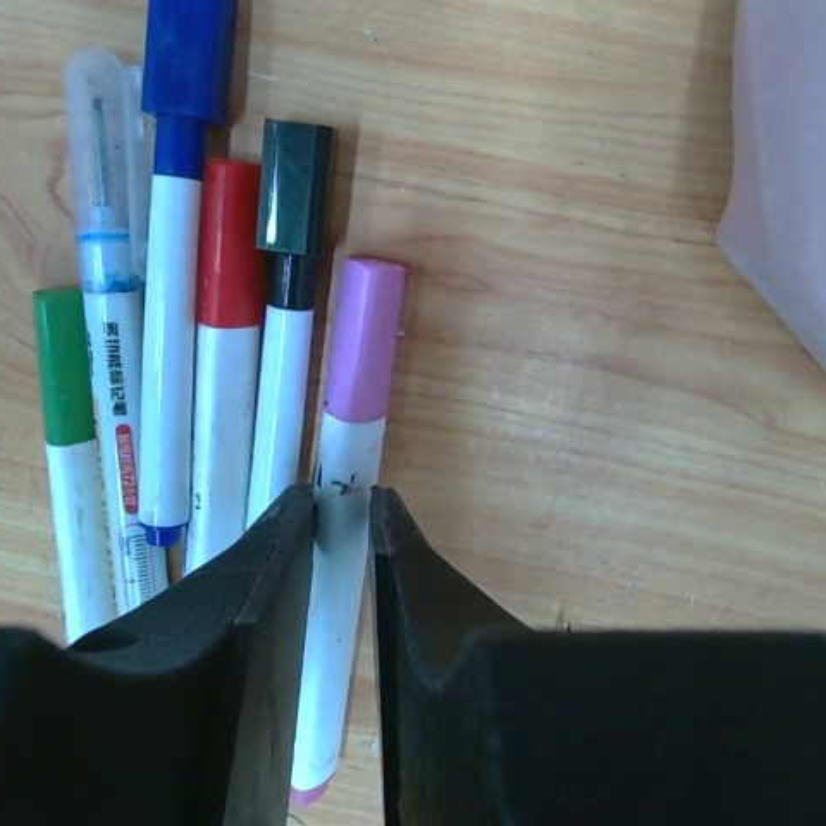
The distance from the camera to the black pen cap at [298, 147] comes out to 0.130m.
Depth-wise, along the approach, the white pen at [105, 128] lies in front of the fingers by 0.045m.
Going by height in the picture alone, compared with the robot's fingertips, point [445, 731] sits lower.
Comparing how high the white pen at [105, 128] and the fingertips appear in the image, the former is higher.
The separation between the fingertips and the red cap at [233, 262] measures 0.052m.
